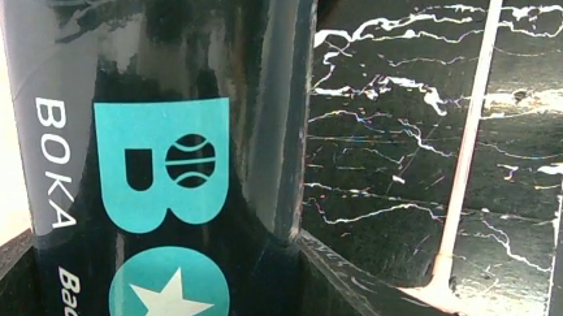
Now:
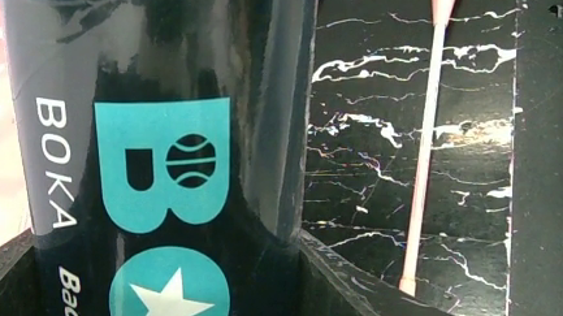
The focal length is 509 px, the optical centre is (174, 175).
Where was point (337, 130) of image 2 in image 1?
[376, 94]
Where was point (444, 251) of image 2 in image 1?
[485, 228]
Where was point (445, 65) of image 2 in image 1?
[501, 27]
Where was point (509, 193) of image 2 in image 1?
[562, 169]
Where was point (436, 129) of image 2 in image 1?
[486, 97]
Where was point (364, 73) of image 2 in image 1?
[410, 33]
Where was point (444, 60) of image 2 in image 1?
[500, 21]
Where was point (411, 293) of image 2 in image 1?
[447, 270]
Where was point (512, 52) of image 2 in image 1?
out of view
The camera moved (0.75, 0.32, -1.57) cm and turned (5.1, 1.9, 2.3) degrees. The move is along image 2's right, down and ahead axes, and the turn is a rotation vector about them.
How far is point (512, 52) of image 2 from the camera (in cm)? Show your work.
Same point in image 1: out of view, so can't triangulate
Depth by eye ≈ 35.6 cm
